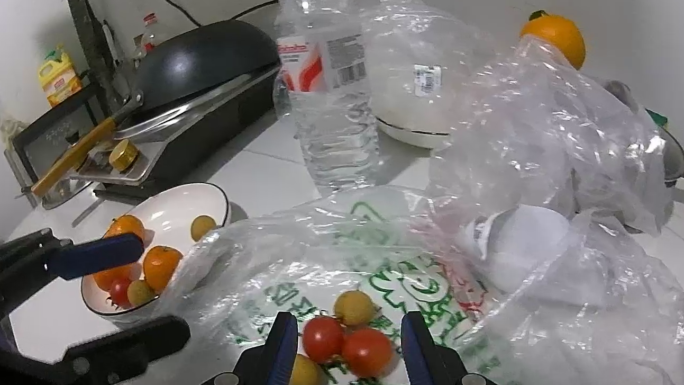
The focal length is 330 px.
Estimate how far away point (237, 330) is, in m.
0.213
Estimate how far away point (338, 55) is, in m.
0.214
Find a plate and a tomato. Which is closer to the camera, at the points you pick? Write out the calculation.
Plate: pixel (166, 216), depth ≈ 32.5 cm
Tomato: pixel (321, 333), depth ≈ 17.6 cm
Comparison: 17.6 < 32.5
Closer: tomato
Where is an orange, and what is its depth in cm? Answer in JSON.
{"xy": [557, 29], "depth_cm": 28.9}
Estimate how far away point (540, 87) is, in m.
0.145
